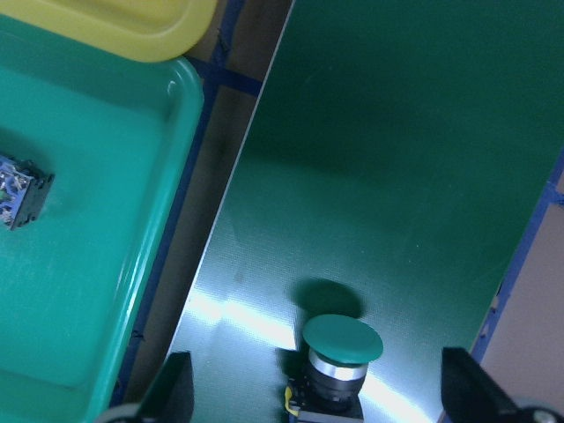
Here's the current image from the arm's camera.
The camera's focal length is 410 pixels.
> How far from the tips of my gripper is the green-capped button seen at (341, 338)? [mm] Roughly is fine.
41 millimeters
